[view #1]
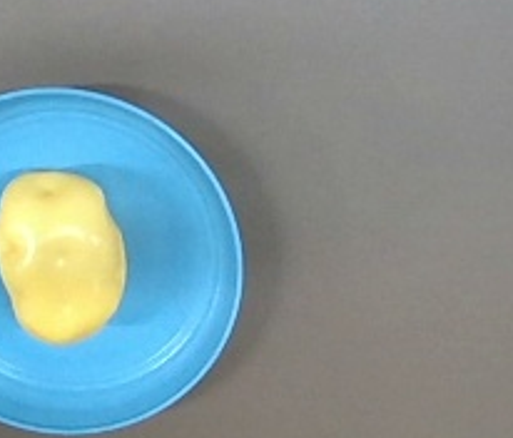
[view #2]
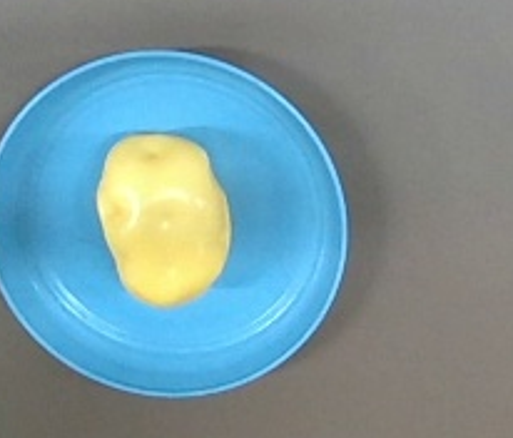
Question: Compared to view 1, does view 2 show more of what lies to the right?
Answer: no

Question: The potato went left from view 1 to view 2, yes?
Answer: no

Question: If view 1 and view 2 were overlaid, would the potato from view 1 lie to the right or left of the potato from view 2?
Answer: left

